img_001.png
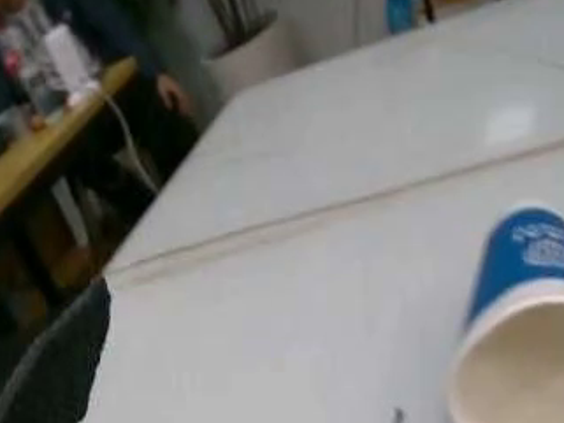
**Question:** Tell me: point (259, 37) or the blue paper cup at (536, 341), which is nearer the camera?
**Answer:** The blue paper cup at (536, 341).

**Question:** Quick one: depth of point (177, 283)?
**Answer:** Roughly 24.8 inches.

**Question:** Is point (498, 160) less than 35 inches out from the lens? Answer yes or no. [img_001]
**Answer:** Yes.

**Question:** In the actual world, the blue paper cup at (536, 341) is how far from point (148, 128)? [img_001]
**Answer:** Roughly 69.0 inches.

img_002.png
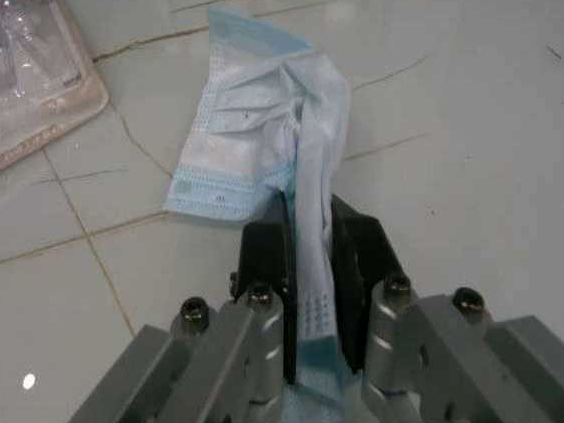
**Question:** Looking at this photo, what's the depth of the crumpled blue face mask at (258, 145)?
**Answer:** Roughly 5.6 inches.

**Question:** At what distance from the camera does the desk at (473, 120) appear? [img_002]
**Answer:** Roughly 5.9 inches.

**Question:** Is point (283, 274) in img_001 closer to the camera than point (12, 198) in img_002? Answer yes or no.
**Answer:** No.

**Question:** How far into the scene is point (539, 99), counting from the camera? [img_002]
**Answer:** Roughly 6.1 inches.

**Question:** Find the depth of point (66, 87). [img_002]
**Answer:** Roughly 7.1 inches.

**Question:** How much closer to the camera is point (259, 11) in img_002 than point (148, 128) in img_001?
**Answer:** 66.8 inches.

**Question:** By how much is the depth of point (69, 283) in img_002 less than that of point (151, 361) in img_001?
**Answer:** 16.5 inches.

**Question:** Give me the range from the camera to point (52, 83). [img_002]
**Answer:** Roughly 7.1 inches.

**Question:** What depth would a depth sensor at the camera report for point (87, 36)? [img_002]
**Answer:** Roughly 8.5 inches.

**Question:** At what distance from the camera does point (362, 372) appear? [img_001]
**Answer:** Roughly 16.0 inches.

